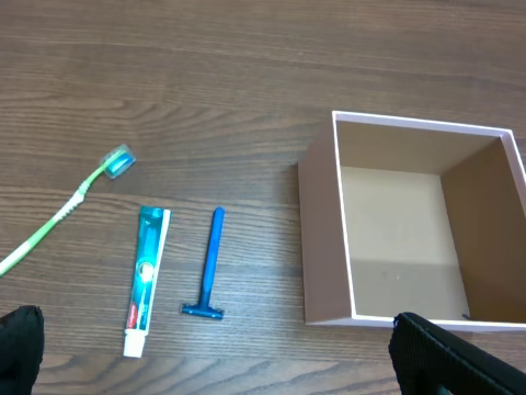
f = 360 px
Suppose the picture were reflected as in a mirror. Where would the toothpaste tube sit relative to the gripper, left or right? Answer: Right
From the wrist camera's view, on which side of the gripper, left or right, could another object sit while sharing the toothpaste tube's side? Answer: Left
